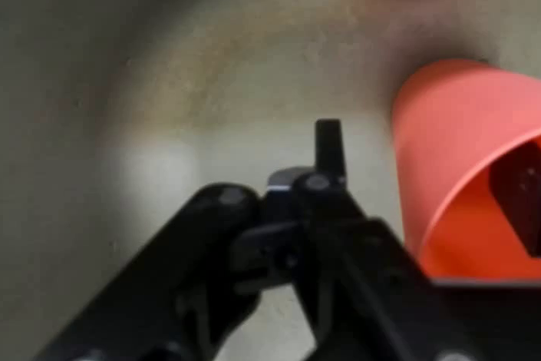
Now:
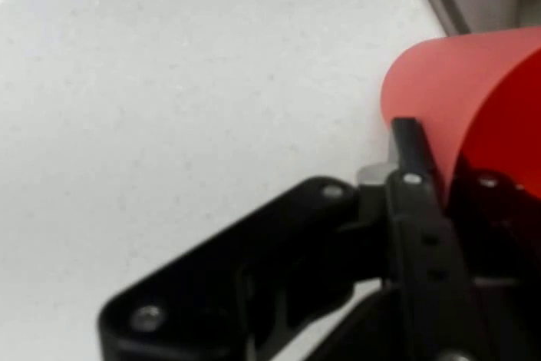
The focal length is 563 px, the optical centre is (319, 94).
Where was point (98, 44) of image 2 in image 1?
out of view
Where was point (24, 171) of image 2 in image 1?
out of view
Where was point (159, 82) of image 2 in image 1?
out of view
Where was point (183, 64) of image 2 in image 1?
out of view
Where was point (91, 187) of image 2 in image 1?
out of view
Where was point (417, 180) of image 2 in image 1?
on the gripper
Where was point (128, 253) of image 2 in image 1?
out of view
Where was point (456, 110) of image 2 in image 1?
moved
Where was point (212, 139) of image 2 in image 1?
out of view
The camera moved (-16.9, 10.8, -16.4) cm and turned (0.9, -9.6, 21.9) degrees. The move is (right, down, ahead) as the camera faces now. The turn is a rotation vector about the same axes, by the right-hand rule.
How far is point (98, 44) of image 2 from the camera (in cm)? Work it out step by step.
Same point in image 1: out of view, so can't triangulate
Estimated depth ~ 30.6 cm
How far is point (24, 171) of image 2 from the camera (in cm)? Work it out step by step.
Same point in image 1: out of view, so can't triangulate
Estimated depth ~ 33.3 cm
